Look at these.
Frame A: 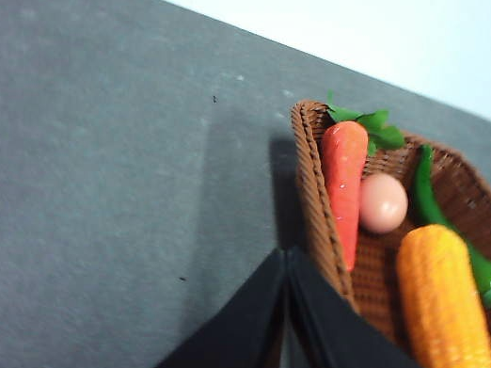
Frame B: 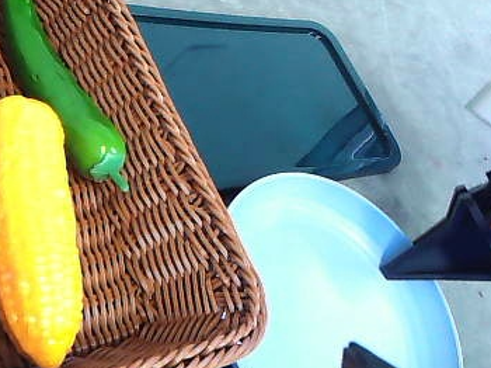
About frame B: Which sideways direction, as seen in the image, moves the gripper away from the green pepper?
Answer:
right
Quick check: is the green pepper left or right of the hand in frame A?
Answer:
right
